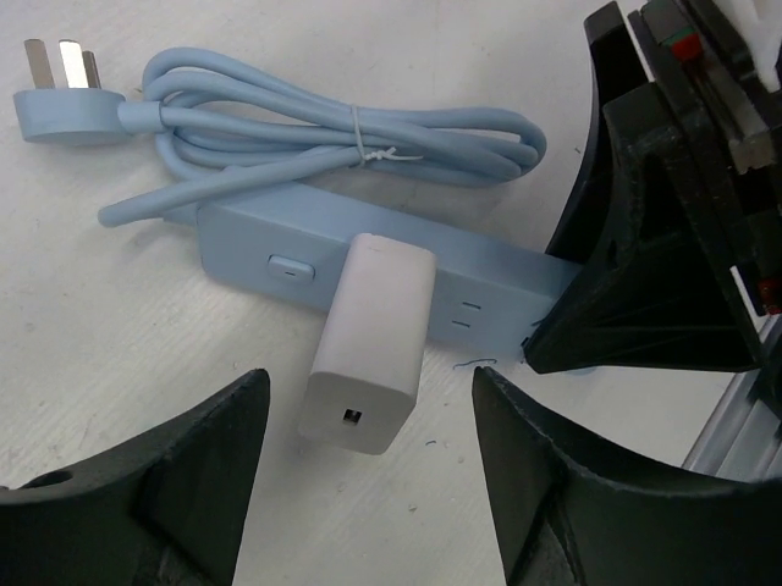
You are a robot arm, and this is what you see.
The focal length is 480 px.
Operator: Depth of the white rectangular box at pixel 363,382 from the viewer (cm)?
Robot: 13.6 centimeters
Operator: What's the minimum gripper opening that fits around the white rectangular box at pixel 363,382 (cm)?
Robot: 3.1 centimeters
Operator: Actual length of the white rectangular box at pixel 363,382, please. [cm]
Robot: 7.3 centimeters
